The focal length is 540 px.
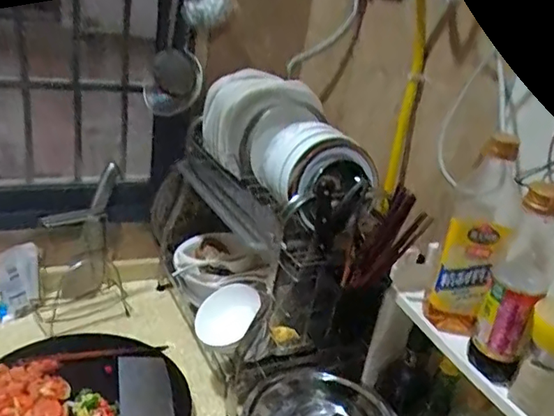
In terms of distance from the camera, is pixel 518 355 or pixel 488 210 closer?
pixel 518 355

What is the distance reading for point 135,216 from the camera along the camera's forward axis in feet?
3.515

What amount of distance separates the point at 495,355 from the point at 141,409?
0.524 meters

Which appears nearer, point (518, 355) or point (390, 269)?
point (518, 355)

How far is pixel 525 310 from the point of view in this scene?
0.572m

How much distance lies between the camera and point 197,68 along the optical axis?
967 mm

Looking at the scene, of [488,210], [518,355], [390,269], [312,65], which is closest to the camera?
[518,355]

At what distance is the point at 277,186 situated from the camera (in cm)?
82.5

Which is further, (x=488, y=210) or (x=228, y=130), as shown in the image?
(x=228, y=130)

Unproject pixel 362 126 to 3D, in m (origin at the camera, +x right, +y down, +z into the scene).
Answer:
(0.145, -0.138, 0.919)

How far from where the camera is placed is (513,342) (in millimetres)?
587

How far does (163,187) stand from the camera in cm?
101.1

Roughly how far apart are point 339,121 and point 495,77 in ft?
1.227

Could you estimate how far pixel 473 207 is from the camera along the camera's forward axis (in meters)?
0.667

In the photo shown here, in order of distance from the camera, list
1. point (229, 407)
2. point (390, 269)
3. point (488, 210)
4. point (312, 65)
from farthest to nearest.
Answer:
1. point (312, 65)
2. point (229, 407)
3. point (390, 269)
4. point (488, 210)

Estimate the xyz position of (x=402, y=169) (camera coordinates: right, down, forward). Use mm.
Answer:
(198, -60, 852)

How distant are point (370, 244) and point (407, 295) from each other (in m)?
0.092

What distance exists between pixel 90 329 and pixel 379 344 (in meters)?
0.557

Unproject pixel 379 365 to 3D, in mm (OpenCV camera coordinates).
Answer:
(153, 236, 811)

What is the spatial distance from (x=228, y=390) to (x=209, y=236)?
33.8cm

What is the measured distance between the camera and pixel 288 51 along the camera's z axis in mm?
1085

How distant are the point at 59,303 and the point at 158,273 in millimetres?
219

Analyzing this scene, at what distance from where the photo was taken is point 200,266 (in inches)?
41.48
